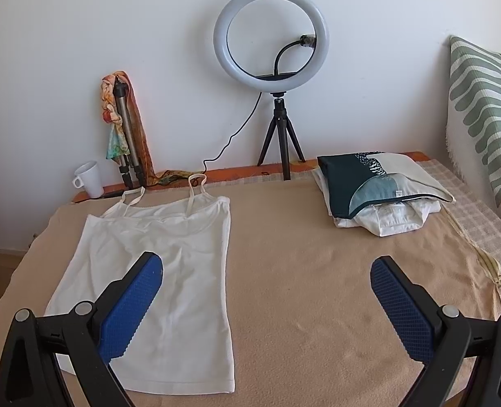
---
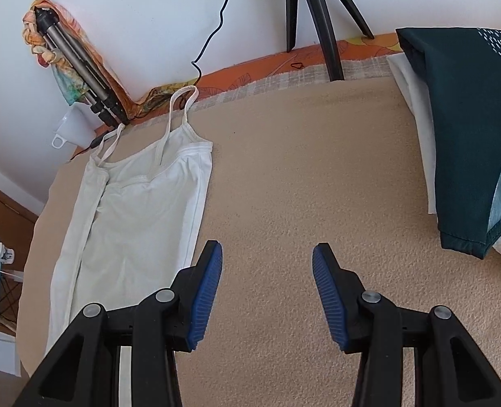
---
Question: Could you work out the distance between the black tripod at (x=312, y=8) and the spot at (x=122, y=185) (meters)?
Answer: 0.327 m

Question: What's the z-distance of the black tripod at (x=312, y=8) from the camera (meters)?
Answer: 0.203 m

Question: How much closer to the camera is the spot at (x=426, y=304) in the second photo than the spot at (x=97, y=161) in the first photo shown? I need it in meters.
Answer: 0.570 m

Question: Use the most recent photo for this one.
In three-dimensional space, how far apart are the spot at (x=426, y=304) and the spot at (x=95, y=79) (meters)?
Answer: 0.551 m

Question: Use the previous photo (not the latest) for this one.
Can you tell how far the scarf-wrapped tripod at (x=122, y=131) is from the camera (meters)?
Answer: 0.587 m

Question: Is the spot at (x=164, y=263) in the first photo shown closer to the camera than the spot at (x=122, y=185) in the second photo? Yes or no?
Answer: No

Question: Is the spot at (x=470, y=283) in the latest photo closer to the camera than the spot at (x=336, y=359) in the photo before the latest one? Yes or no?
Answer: Yes

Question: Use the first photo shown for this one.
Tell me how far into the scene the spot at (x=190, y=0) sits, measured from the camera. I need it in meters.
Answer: 0.453 m

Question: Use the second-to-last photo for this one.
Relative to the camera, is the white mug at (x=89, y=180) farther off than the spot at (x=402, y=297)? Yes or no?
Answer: Yes

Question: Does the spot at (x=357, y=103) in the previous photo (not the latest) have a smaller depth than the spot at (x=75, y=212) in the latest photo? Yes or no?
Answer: No

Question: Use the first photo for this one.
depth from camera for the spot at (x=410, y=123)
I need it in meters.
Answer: 0.645 m

